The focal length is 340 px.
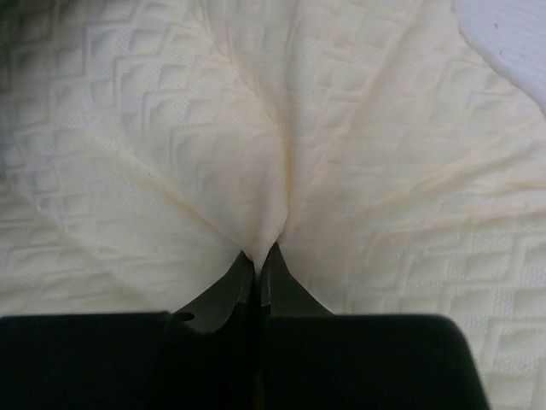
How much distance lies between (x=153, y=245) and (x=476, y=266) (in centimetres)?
15.8

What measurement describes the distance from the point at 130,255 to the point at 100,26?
11.6cm

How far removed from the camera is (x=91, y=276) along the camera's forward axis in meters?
0.163

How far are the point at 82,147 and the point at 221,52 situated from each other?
0.278 ft

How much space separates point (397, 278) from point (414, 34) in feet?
0.407

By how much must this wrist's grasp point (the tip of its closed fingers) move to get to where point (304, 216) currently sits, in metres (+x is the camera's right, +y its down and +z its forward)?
(0.021, -0.014, 0.019)

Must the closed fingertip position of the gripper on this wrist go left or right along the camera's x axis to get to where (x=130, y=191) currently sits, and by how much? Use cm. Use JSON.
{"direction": "left", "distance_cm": 6.6}

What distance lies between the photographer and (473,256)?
0.162 meters

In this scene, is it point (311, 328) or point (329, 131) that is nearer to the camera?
point (311, 328)

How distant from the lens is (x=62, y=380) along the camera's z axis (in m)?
0.030

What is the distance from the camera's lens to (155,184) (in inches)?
6.71

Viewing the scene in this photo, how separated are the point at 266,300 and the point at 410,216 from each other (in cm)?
10.9

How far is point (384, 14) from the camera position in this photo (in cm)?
16.9

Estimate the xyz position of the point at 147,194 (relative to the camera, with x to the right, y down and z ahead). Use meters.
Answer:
(-0.064, -0.006, 0.170)

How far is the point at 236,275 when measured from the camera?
0.104 metres

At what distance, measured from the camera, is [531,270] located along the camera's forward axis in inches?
6.23

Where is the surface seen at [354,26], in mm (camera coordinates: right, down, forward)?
(41, -89, 167)

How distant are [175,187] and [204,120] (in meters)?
0.037

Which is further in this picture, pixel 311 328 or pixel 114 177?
pixel 114 177

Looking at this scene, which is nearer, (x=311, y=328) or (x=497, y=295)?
(x=311, y=328)

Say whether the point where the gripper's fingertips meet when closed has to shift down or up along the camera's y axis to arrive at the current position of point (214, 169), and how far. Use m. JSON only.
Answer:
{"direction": "up", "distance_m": 0.037}

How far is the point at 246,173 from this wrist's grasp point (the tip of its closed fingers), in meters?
0.038

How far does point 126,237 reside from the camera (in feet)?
0.547

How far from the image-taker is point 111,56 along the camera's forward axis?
0.544 ft

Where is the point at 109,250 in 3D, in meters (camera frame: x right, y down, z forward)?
(-0.080, 0.022, 0.165)
